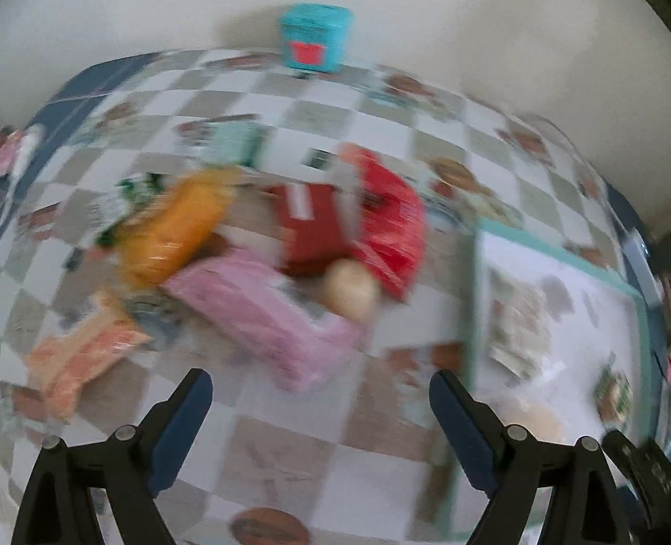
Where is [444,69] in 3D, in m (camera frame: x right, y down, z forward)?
(0.164, -0.303, 0.337)

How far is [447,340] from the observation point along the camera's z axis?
197 millimetres

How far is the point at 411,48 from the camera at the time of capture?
0.32 metres

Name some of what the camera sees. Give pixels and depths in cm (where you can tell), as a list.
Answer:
- pink packet (263,308): 15.1 cm
- teal tin (315,36)
- peach packet (82,356): 12.7 cm
- orange packet (172,227): 15.8 cm
- dark red packet (311,227): 19.2 cm
- bright red packet (392,222): 16.0 cm

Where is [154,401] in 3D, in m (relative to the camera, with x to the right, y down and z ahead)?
(-0.120, 0.084, 0.154)

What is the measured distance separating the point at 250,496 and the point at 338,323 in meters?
0.12

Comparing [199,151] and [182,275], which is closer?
[182,275]

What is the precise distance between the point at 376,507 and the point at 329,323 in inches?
5.02

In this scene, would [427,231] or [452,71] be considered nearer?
[427,231]

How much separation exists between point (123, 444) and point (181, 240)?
0.438ft

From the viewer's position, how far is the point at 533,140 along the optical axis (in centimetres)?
32.8

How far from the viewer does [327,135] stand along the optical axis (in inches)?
10.60

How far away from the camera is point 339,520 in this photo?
0.14 m

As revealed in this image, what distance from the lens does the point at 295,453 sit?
155mm

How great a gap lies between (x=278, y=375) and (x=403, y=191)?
0.13 m

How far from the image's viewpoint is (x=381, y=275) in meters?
0.17

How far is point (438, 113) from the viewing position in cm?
31.6

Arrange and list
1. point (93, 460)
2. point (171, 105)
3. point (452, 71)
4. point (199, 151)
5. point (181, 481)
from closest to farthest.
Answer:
point (93, 460) → point (181, 481) → point (199, 151) → point (171, 105) → point (452, 71)
